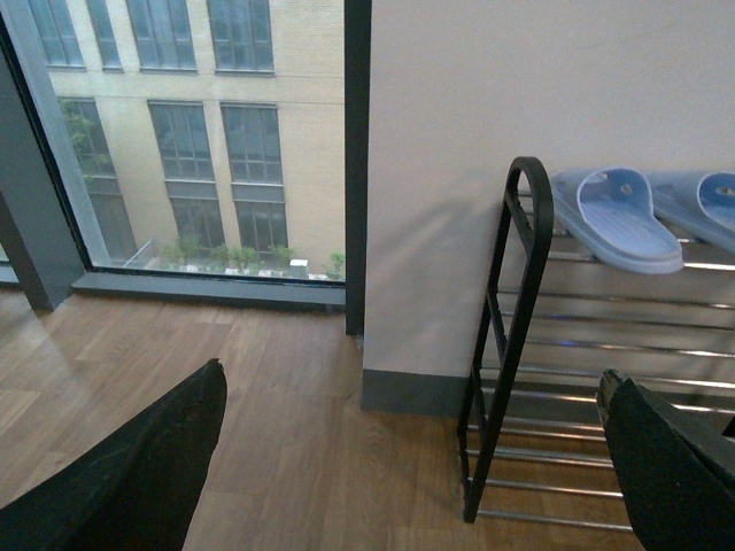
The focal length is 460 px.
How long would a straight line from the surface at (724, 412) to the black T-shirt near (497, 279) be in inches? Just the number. no black T-shirt in this image
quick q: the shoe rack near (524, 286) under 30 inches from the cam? yep
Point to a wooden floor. (286, 437)
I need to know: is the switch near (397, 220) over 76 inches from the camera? no switch in this image
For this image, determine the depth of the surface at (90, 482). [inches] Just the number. 2.5
